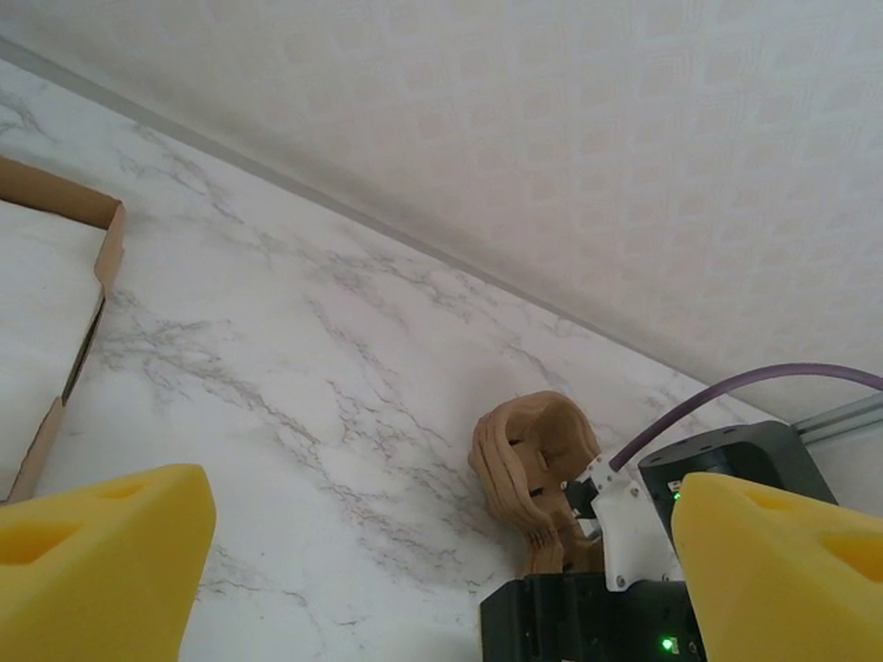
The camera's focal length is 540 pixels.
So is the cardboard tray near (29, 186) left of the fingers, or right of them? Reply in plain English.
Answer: To center on the cardboard tray near (29, 186), the arm must translate left.
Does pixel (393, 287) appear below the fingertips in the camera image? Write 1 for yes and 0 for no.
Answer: 0.
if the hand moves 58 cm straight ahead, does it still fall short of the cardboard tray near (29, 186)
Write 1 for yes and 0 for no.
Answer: 0
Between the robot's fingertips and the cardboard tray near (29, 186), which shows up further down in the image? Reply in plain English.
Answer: The robot's fingertips are further down in the image.
